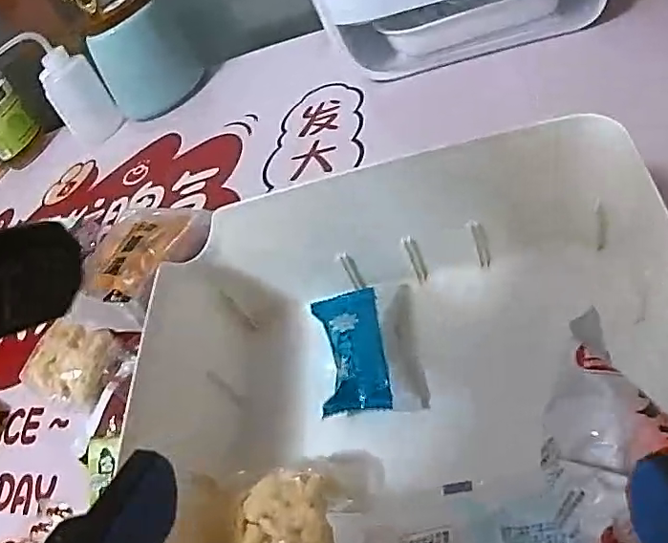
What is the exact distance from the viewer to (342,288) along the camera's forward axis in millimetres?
347

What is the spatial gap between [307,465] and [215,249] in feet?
0.43

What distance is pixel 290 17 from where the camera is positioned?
67.8 centimetres

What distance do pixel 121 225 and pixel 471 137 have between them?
0.28m

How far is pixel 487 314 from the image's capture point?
0.31 meters

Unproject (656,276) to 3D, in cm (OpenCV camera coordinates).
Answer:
(14.2, 0.2, 23.0)

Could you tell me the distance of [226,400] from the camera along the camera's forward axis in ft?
1.04

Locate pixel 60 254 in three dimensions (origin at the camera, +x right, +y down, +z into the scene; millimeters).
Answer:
(-49, -3, 96)

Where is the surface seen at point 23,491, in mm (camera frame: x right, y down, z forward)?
(-229, 154, 357)

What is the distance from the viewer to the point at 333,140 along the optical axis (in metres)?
0.47

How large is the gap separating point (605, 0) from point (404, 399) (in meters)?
0.39

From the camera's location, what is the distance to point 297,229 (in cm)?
31.7

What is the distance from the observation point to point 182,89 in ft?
2.08

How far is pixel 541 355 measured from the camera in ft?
0.92

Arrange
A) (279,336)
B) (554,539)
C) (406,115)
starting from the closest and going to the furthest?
(554,539), (279,336), (406,115)

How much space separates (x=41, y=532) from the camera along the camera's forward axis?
330 millimetres

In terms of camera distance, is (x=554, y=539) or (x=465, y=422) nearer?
(x=554, y=539)

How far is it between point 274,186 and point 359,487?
0.27m

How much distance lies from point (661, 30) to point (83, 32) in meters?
0.60

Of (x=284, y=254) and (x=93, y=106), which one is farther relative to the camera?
(x=93, y=106)

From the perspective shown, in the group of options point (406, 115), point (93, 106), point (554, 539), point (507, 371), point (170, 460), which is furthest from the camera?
point (93, 106)

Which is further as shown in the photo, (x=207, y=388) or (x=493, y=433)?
(x=207, y=388)

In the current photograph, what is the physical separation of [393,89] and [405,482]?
0.35 metres
